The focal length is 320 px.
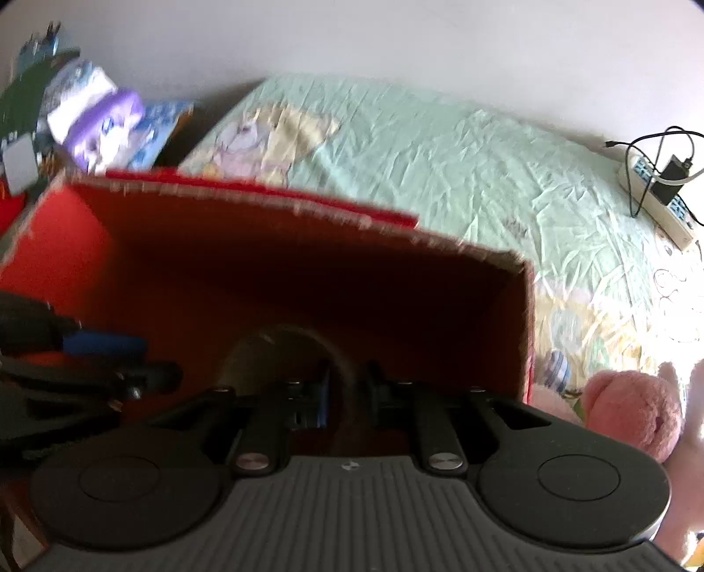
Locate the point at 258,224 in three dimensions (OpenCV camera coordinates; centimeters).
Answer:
(-4.6, -3.0, 15.5)

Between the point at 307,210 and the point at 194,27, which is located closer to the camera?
the point at 307,210

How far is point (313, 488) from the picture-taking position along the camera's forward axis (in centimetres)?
5.0

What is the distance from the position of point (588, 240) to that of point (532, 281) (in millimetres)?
276

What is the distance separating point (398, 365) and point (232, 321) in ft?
0.446

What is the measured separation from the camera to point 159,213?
171 mm

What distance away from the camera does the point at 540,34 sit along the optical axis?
291mm

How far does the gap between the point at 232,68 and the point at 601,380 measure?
0.656 metres

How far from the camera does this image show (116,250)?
0.237m

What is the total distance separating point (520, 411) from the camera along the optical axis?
7.1 cm

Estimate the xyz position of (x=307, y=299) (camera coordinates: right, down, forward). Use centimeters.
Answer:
(-3.0, 1.0, 22.0)

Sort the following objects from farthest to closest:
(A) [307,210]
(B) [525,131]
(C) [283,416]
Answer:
(B) [525,131], (A) [307,210], (C) [283,416]

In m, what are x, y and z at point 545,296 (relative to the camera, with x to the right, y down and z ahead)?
(0.182, 0.011, 0.268)

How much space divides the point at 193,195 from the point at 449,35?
424mm

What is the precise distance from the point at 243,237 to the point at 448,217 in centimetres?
21.5

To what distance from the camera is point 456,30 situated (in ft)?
1.099

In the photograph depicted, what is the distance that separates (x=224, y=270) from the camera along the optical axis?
0.719 feet

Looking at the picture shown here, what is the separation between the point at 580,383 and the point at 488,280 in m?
0.180

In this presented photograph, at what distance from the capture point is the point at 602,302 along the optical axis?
26.5 cm

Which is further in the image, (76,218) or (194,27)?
(194,27)

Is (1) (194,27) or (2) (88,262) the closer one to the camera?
(2) (88,262)

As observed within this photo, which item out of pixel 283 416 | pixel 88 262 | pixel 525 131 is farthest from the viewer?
pixel 525 131

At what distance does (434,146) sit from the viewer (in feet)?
1.218
